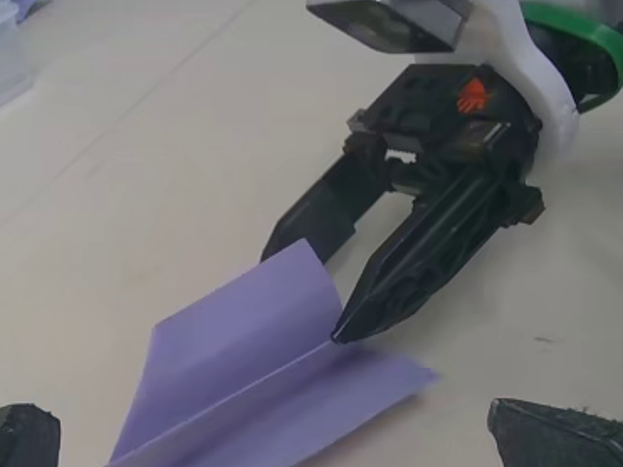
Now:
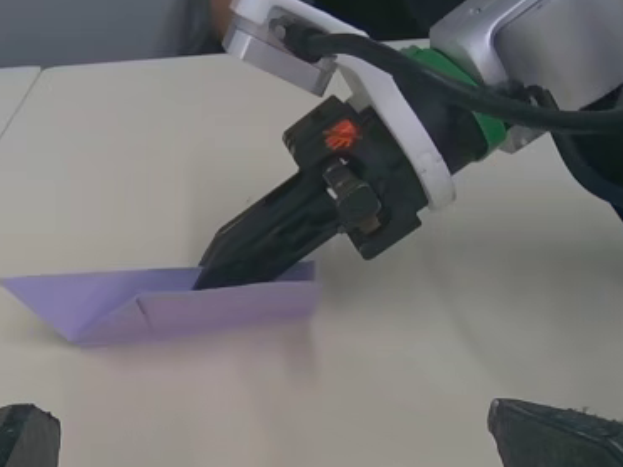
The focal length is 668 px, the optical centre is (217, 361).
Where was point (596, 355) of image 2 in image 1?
out of view
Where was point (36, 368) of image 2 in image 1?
[201, 168]
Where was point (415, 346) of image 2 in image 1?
hidden
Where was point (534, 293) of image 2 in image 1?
out of view
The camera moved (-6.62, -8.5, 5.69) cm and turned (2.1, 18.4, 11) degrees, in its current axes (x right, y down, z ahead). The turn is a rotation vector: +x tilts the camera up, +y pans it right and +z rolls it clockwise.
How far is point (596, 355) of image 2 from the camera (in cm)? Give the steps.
In image 1: out of view, so can't triangulate
Estimated depth ≈ 28.5 cm
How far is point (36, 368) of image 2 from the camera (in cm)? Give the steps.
In image 1: (201, 168)
Lens distortion: small
With the camera's turn undone = (201, 168) rotated by (-2.1, -18.4, -11) degrees = (-58, 210)
Disparity in y = 210 - 368 = -158 px
Pixels from centre = 210 - 361 = -151 px
Depth = (focal length * move down - pixels from centre * move ahead) / disparity = (668 * (-8.5) - (-151) * 5.69) / (-158) = (-5678 - (-859.19)) / (-158) = -4818.81 / (-158) = 30.5 cm
